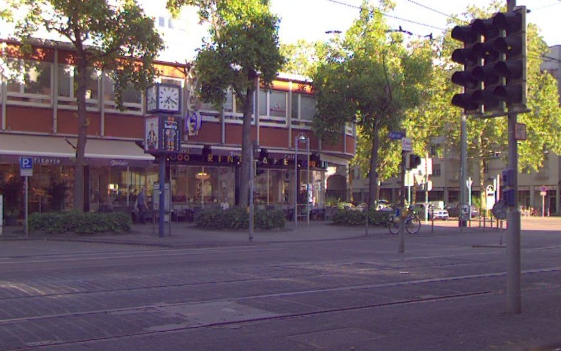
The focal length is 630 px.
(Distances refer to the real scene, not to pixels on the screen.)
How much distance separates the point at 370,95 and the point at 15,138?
57.0ft

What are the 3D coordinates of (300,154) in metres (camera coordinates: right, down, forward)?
(1.09, -1.19, 36.79)

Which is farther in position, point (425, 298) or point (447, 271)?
point (447, 271)

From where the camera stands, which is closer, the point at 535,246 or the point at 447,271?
the point at 447,271

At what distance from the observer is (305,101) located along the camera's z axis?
122 ft

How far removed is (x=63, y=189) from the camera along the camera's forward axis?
30.2m

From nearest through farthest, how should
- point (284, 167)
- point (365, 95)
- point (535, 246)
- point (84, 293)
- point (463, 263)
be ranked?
point (84, 293) → point (463, 263) → point (535, 246) → point (365, 95) → point (284, 167)

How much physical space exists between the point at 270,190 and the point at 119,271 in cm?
3568

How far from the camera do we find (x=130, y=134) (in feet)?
99.0

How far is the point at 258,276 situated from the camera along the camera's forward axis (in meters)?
10.3

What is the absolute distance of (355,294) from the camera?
874 centimetres

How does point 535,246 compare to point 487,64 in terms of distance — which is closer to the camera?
point 487,64

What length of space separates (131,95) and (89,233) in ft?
34.3

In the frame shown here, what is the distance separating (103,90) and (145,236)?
10.8 metres

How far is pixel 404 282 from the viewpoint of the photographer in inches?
402

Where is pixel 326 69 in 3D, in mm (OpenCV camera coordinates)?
(2347, -5295, 33255)

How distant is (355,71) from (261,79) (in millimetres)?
5668

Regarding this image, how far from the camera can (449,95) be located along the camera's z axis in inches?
314

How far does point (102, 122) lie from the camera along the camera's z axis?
29232mm

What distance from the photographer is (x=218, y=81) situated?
90.2ft

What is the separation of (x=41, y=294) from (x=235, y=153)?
2123 cm

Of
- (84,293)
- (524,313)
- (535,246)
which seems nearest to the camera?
(524,313)

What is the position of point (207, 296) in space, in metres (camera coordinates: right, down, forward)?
(-1.00, 1.58, 8.53)
